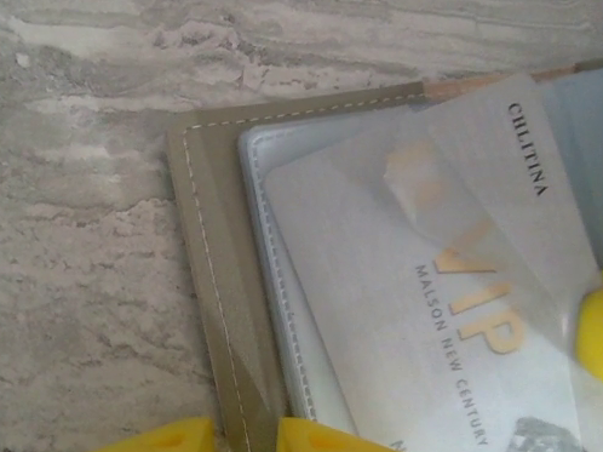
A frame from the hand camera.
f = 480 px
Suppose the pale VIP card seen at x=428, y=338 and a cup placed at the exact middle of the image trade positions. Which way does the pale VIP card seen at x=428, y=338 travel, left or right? left
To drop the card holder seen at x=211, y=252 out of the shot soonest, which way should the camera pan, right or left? right
